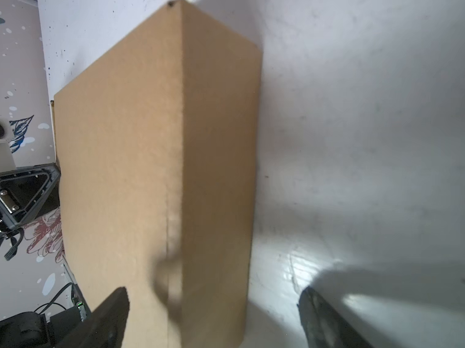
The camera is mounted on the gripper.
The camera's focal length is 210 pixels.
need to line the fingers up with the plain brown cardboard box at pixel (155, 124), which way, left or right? Left.
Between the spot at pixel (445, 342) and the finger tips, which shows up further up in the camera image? The finger tips.
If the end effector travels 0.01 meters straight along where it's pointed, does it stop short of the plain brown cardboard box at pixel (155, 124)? Yep.
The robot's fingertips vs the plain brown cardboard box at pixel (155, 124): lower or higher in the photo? Lower.
